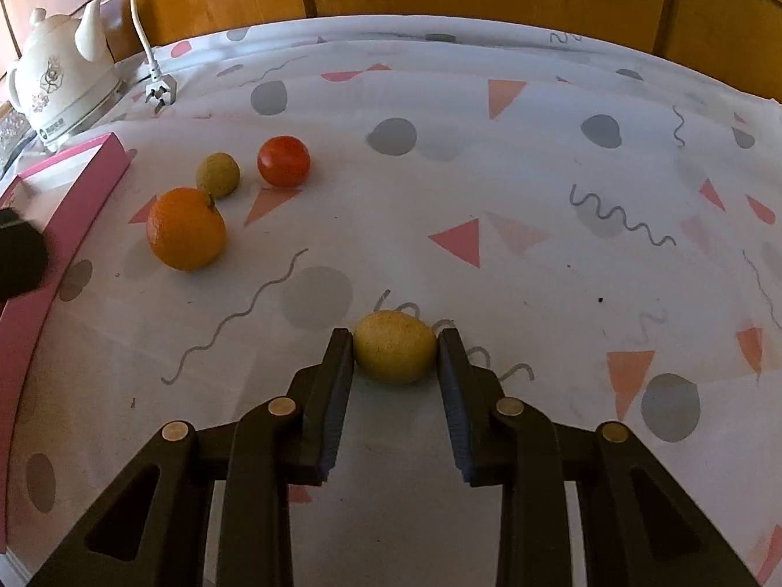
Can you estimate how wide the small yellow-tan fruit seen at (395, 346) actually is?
around 0.027 metres
